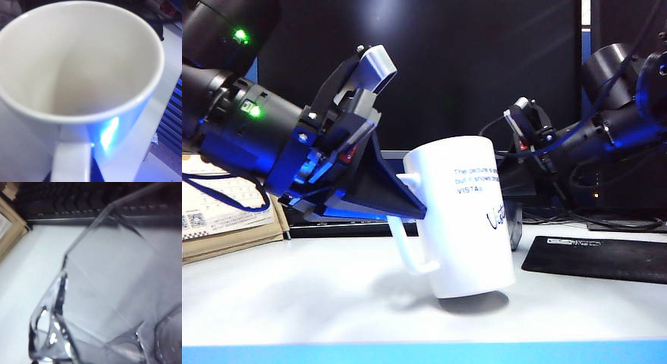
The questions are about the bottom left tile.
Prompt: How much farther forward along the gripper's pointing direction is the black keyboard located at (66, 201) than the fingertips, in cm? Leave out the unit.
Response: 21.6

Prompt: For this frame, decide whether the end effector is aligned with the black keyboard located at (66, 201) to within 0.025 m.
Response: No.

